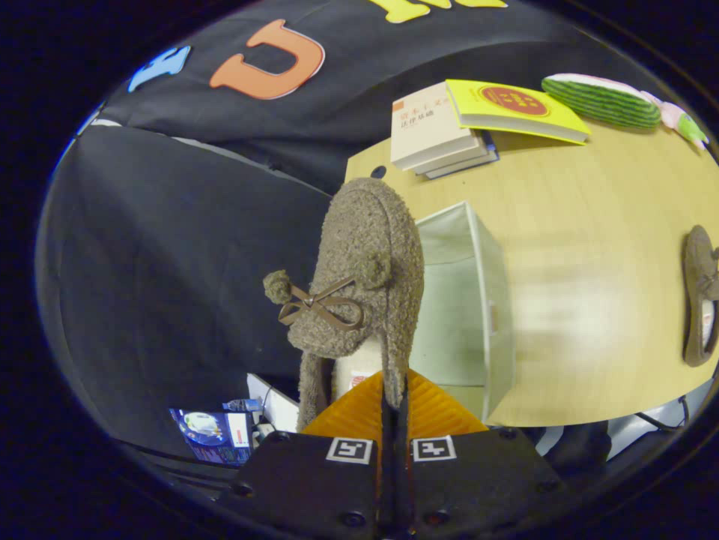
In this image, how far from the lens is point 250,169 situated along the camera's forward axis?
816mm

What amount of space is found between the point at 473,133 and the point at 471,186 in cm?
13.1

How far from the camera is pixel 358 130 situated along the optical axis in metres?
0.704

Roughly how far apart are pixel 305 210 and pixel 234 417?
0.964 meters

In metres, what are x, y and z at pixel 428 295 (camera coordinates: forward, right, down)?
(0.428, 0.123, 0.053)

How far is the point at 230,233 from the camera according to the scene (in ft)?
2.710

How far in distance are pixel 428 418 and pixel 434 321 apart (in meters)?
0.342

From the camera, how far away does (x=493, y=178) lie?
1.315 ft

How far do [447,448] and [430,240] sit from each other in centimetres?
30.3

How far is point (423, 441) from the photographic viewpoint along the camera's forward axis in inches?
2.48

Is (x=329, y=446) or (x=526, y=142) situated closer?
(x=329, y=446)

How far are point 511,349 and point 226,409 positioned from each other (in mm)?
895

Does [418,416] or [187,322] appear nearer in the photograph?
[418,416]

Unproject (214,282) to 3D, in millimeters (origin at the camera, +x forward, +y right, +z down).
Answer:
(812, -551, 46)

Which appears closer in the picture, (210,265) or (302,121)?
(302,121)

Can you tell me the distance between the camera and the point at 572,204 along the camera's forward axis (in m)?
0.280

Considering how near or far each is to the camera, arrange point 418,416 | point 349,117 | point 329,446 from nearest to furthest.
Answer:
point 329,446 → point 418,416 → point 349,117

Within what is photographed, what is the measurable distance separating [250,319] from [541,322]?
0.963 m

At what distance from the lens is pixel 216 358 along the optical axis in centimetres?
82.3

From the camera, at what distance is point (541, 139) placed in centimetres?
33.4

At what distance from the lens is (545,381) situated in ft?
0.827

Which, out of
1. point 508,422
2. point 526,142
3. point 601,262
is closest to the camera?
point 601,262

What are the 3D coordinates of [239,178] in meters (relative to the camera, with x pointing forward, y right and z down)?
(0.796, -0.469, -0.398)
